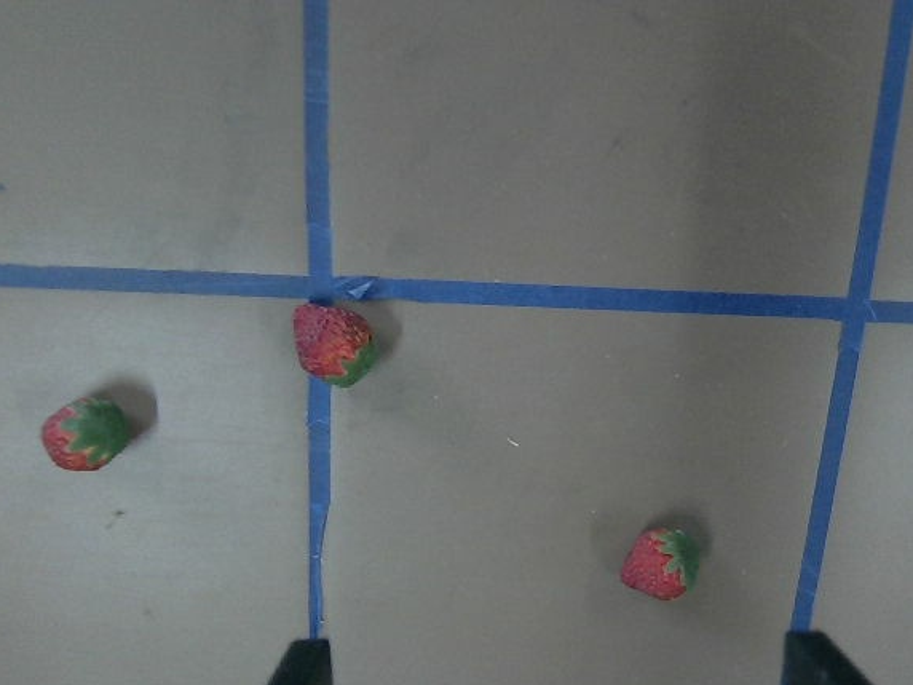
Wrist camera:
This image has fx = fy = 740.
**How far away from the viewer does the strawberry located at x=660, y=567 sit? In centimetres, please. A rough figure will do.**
about 33 cm

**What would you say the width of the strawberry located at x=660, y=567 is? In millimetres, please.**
about 30 mm

